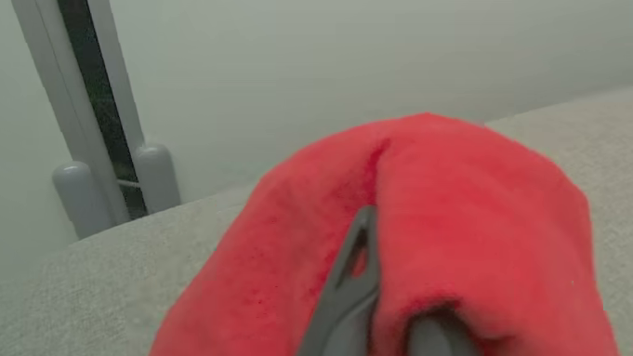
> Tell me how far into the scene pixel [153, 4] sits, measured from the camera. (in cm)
44.9
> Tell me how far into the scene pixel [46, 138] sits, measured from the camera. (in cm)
48.0
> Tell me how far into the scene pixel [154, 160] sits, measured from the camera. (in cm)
53.7
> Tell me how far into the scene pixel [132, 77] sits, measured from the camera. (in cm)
47.9
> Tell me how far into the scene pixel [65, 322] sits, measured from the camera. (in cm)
25.8
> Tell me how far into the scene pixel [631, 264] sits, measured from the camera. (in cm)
23.8
